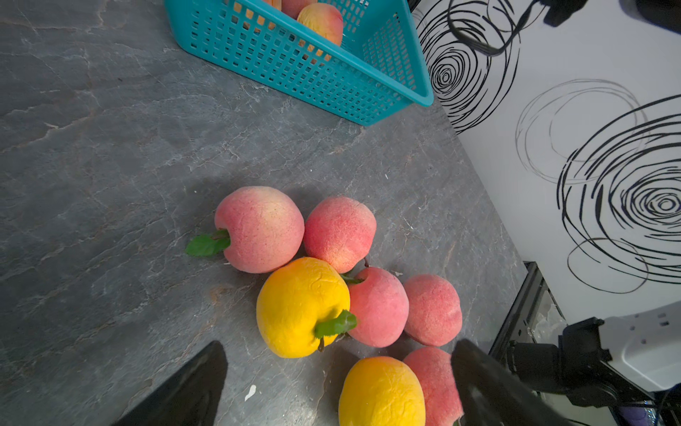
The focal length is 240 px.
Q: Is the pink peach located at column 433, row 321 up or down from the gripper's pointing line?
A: down
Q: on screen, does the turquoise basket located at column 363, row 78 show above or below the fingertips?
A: above
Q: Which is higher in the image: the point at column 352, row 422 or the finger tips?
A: the finger tips
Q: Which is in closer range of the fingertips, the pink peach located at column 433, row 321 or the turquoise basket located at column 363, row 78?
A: the pink peach
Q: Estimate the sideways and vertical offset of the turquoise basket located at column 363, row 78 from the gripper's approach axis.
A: right: 3.0 cm / up: 9.6 cm
